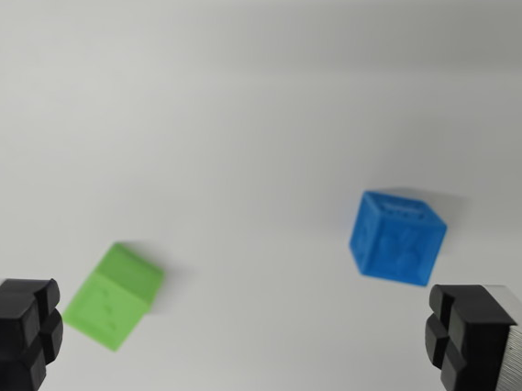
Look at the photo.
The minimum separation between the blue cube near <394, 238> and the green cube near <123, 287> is 16.9 centimeters.
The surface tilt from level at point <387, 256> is 4 deg.
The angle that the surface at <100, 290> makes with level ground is 7 deg.
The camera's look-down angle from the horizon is 71 deg.
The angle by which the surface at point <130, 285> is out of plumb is 1 deg.
